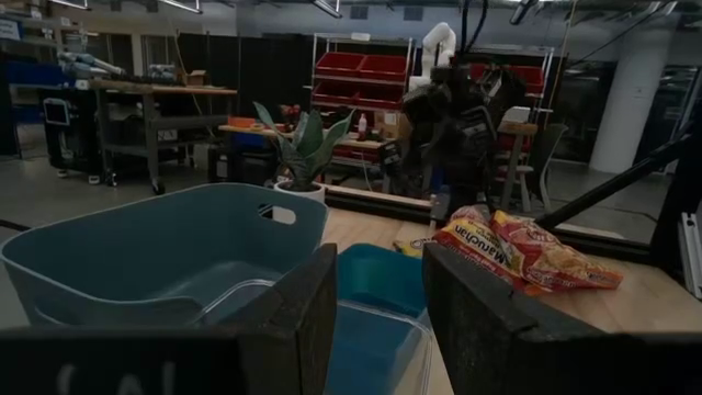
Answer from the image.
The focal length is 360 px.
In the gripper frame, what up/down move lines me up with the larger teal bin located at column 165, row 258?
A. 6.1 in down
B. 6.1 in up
A. 6.1 in down
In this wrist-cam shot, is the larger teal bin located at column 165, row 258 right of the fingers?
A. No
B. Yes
A. No
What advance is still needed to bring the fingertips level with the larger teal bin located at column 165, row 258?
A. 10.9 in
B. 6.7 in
A. 10.9 in
